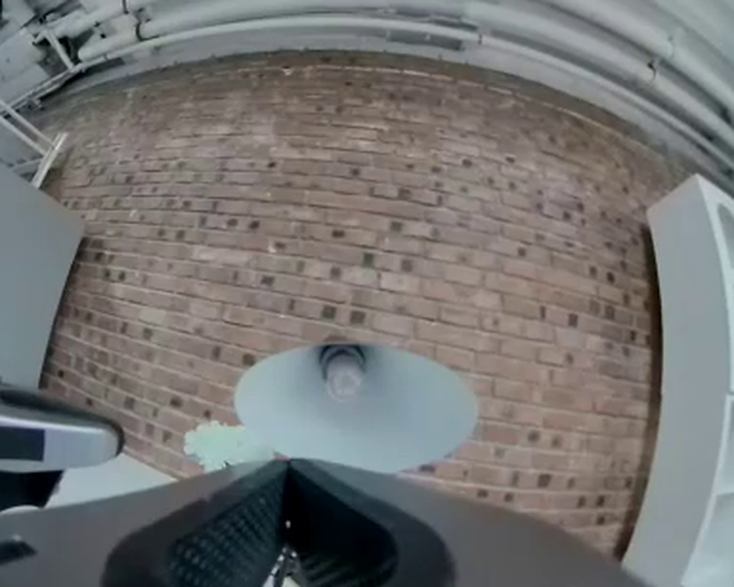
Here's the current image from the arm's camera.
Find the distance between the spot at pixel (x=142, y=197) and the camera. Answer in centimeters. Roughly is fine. 87 centimeters
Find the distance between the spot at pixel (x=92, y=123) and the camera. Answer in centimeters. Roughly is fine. 99 centimeters
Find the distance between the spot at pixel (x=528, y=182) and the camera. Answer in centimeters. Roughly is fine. 98 centimeters
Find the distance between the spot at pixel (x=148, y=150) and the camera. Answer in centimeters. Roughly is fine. 93 centimeters
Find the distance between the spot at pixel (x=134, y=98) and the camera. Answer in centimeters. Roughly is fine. 104 centimeters
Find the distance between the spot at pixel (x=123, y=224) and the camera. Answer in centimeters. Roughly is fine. 83 centimeters
